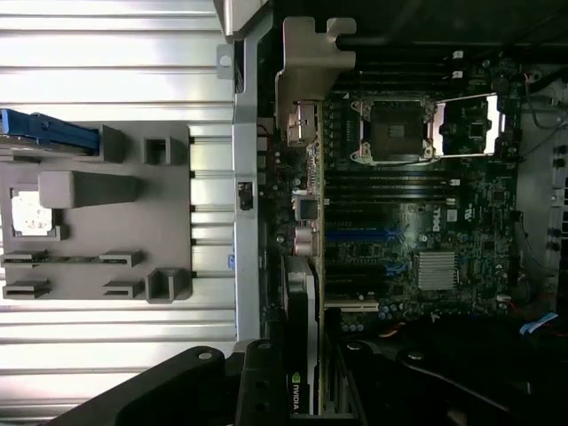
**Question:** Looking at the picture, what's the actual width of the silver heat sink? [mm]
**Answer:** 43 millimeters

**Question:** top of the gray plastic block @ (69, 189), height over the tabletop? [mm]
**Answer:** 146 millimeters

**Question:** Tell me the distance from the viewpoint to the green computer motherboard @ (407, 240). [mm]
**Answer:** 401 millimeters

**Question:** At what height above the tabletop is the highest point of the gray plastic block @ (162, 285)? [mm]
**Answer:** 46 millimeters

